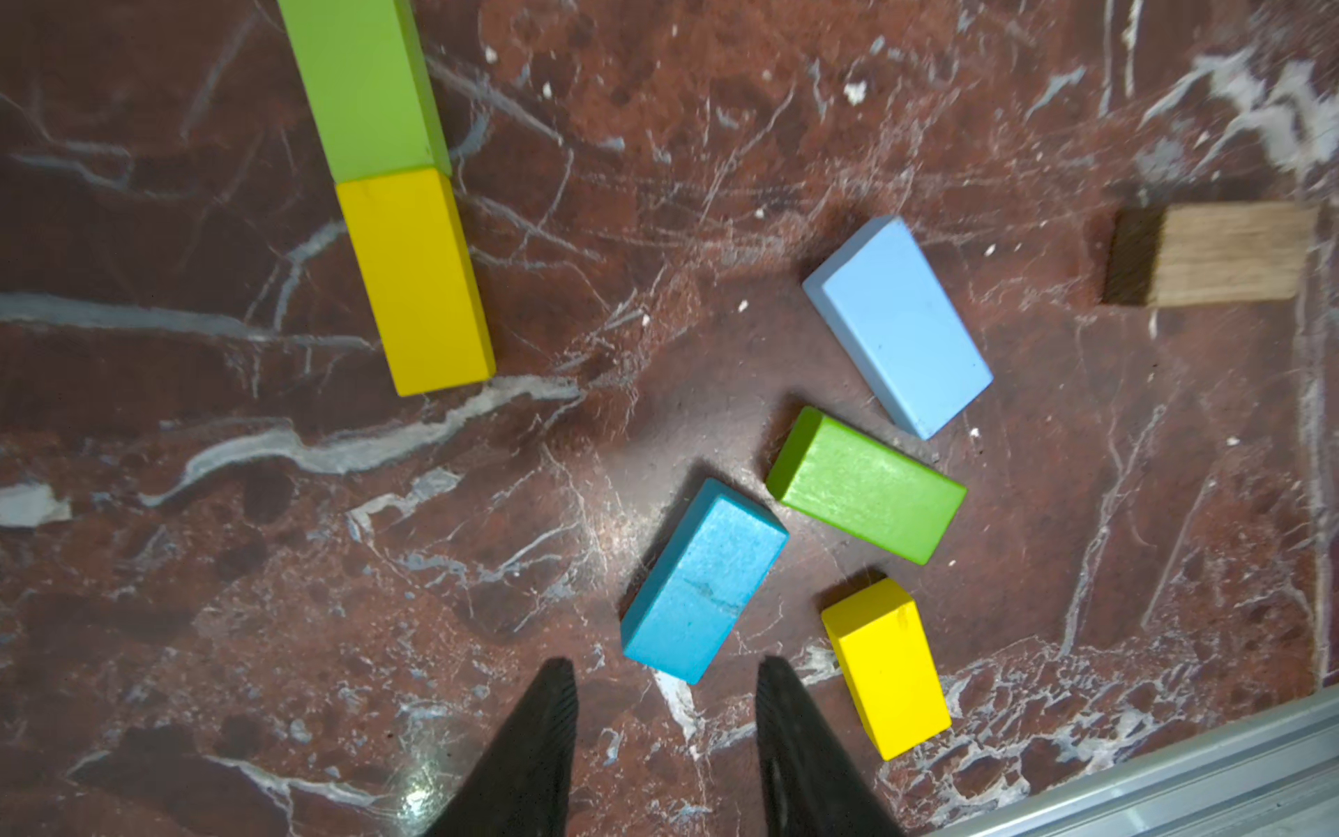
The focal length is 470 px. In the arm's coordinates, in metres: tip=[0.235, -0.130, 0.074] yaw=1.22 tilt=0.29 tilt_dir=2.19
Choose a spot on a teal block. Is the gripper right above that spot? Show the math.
Teal block: pixel (703, 580)
Where the gripper would land: (634, 530)
Error right in the picture ≈ 0.020 m
Error up in the picture ≈ -0.012 m
Picture right, in the arm's axes = (cos(yaw), sin(yaw)) = (cos(1.22), sin(1.22)) = (0.344, 0.939)
Picture up, in the arm's axes = (-sin(yaw), cos(yaw)) = (-0.939, 0.344)
Move = error right × picture right + error up × picture up = 0.020 × (0.344, 0.939) + (-0.012) × (-0.939, 0.344) = (0.018, 0.015) m
Target = tip + move = (0.235, -0.130) + (0.018, 0.015) = (0.253, -0.115) m
Length of the move = √(0.018² + 0.015²) = 0.023 m
Lined up (within 0.02 m)? 0.023 ≥ 0.02, so no
